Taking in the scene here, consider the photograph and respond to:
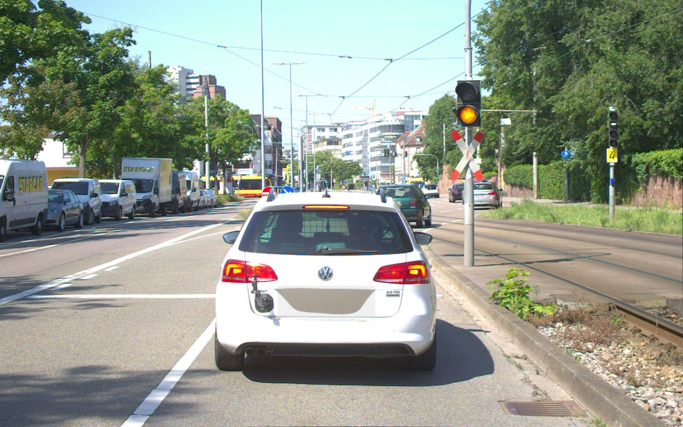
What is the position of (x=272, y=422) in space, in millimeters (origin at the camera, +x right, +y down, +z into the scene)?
(-430, 1358, 7805)

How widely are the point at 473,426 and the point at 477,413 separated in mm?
487

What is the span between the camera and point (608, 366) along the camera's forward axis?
1001 cm

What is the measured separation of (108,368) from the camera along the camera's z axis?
10051 mm

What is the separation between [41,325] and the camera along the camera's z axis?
13093mm

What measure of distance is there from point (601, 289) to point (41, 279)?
8.96 meters

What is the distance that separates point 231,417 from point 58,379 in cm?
200

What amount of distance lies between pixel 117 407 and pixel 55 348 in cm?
312

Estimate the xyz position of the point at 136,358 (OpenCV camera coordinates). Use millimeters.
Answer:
(-1783, 1302, 10734)

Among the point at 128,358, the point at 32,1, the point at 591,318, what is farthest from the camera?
the point at 32,1

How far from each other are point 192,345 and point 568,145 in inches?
2220

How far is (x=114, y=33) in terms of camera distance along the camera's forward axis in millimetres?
62738

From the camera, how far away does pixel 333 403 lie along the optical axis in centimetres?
861

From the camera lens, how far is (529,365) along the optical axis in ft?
34.8

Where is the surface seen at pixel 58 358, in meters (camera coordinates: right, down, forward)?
(-2.43, 1.29, 10.57)

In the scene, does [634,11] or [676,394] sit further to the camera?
[634,11]

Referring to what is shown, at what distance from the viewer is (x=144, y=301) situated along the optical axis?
52.1 ft

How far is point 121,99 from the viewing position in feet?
202

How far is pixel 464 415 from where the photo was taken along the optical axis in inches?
323

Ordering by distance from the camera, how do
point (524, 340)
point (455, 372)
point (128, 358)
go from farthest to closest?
1. point (524, 340)
2. point (128, 358)
3. point (455, 372)

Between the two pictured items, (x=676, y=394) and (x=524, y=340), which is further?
(x=524, y=340)

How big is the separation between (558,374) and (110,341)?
446 cm
